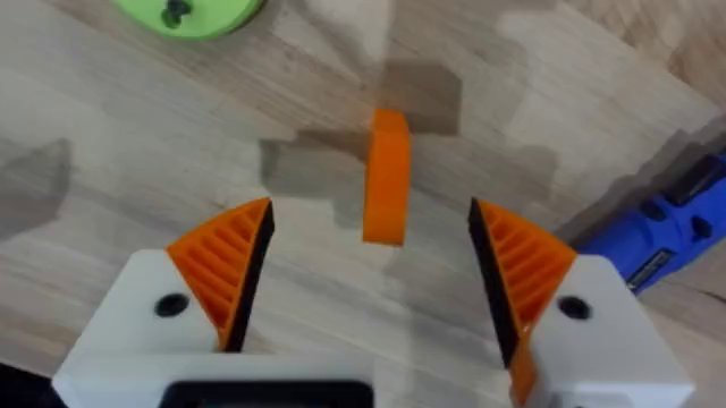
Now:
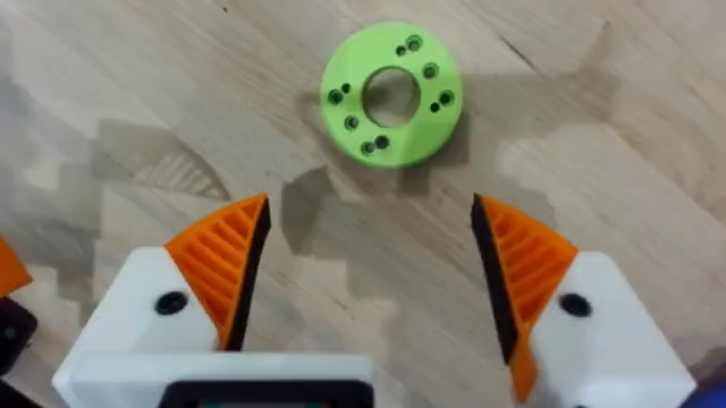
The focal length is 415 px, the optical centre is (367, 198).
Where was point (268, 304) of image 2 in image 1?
[143, 219]
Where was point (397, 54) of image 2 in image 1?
out of view
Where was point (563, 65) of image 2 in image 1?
out of view
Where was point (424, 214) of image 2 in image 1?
[275, 90]
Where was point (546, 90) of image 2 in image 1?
out of view
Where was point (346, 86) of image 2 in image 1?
out of view
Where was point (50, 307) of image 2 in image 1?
out of view
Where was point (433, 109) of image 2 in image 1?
out of view
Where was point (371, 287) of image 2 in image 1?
[243, 181]
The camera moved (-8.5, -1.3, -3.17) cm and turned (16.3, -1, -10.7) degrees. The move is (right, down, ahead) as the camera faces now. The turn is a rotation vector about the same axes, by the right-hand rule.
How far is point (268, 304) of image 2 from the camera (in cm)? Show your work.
Same point in image 1: (143, 219)
Lens distortion: small
Corrected for the turn = (143, 219) rotated by (-16.3, 1, 10.7) degrees = (132, 297)
Shift in x = 132 - 268 = -136 px
Pixels from centre = 132 - 367 = -235 px
Depth = (focal length × move right - pixels from centre × move ahead) / shift = (415 × (-8.5) - (-235) × (-3.17)) / (-136) = (-3527.5 - 744.95) / (-136) = -4272.45 / (-136) = 31.4 cm
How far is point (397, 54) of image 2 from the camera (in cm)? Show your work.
Same point in image 1: out of view, so can't triangulate
Estimated depth ≈ 25.8 cm
